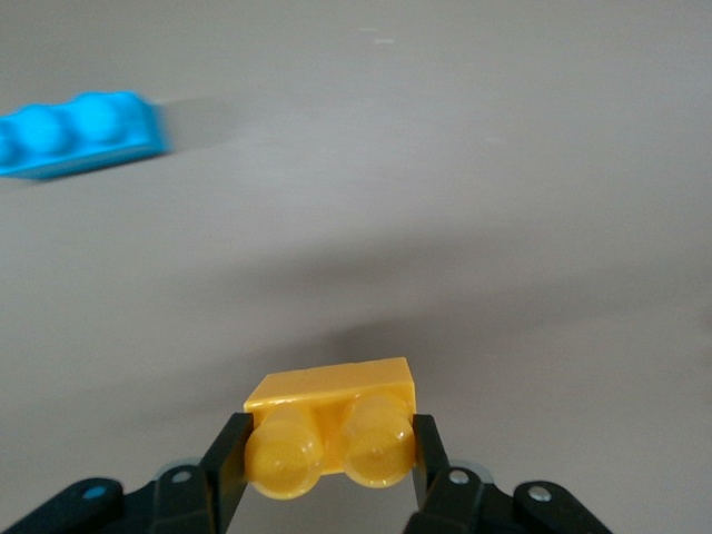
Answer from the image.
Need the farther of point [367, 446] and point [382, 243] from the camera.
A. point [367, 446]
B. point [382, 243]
B
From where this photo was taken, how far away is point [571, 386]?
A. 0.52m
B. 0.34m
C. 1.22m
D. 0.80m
B
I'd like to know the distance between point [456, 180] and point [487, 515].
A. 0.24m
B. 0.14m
A
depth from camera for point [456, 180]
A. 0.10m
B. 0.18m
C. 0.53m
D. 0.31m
D
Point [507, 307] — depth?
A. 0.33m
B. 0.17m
A
